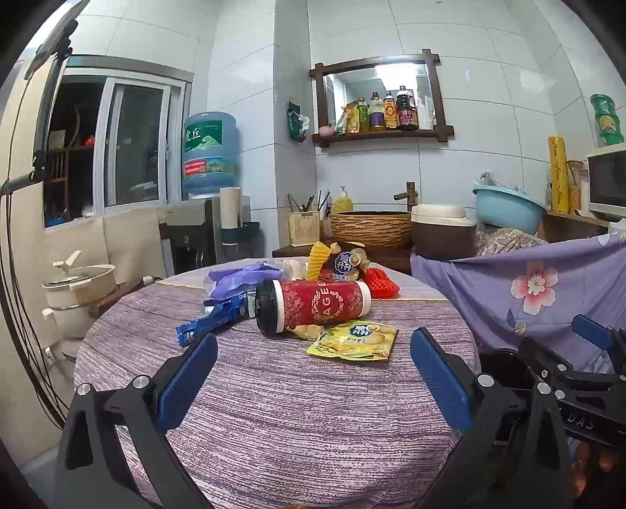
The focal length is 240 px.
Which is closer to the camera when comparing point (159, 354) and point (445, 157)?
point (159, 354)

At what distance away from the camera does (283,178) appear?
3.473 ft

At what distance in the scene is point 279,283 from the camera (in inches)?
13.90

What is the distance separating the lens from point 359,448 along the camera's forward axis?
16.2cm

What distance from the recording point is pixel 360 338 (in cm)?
33.1

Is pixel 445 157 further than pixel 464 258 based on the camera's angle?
Yes

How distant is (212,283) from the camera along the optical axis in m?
0.43

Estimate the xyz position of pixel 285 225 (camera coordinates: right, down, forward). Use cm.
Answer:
(-13.1, -17.3, 110.9)

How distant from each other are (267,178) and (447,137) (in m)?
0.93

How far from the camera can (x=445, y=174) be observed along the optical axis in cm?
102.5

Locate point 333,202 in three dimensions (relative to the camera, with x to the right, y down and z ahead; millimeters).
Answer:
(110, -334, 1304)

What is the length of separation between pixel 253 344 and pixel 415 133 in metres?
1.14

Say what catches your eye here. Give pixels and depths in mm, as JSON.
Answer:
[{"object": "blue wrapper", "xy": [204, 323], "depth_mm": 336}, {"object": "red canister", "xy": [313, 305], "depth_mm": 350}, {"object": "round table", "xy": [274, 411], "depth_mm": 211}, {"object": "purple bag", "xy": [239, 276], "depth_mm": 414}, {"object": "dark snack bag", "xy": [344, 262], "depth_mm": 439}, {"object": "yellow snack bag", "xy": [352, 341], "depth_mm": 324}]

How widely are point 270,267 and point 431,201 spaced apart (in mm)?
1004

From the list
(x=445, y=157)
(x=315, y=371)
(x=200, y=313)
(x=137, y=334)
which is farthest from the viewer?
(x=445, y=157)

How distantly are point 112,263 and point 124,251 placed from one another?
0.08m

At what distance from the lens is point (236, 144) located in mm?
1031

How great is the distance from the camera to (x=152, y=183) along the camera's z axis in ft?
3.17
